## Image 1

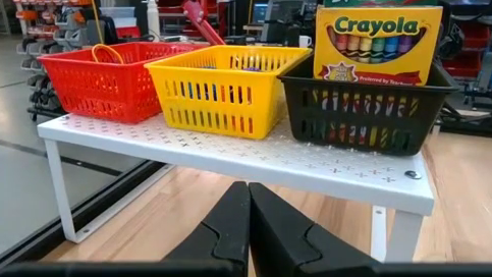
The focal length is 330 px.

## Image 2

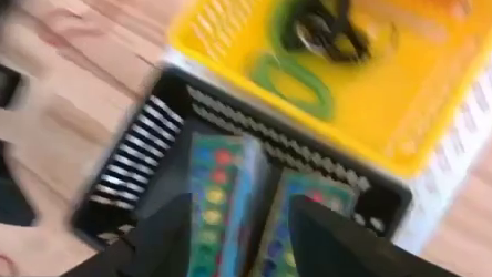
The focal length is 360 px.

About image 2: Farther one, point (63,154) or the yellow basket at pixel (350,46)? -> Point (63,154)
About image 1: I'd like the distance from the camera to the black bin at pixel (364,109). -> 22.9 centimetres
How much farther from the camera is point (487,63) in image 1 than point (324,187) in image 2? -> 321.8 centimetres
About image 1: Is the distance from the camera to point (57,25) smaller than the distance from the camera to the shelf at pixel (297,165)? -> Nope
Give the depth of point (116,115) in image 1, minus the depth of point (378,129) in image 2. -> 5.4 centimetres
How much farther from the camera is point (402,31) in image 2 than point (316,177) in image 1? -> 3.6 centimetres
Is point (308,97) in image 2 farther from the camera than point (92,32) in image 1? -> Nope
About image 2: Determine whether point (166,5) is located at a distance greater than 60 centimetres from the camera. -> Nope
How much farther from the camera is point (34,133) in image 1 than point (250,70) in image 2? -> 266.2 centimetres
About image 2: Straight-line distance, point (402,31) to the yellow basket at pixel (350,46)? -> 4.0 centimetres
